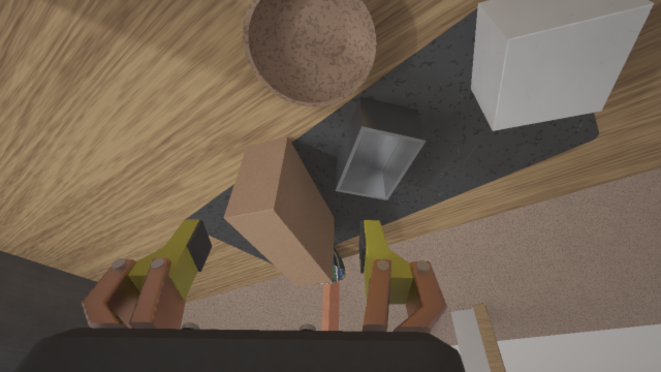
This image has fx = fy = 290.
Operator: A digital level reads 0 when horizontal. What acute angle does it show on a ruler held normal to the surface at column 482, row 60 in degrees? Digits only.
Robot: 0
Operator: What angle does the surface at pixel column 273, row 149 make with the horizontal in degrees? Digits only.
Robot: 90
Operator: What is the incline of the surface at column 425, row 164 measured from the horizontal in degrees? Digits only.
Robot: 0
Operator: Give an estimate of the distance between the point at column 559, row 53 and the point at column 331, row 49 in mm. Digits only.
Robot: 192
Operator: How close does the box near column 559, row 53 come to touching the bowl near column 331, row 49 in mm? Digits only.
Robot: 94
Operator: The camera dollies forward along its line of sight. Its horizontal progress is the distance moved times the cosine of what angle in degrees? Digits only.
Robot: 40
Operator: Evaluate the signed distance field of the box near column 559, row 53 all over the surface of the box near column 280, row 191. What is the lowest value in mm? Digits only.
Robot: 228
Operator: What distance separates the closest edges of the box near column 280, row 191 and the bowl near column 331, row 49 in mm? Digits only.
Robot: 77
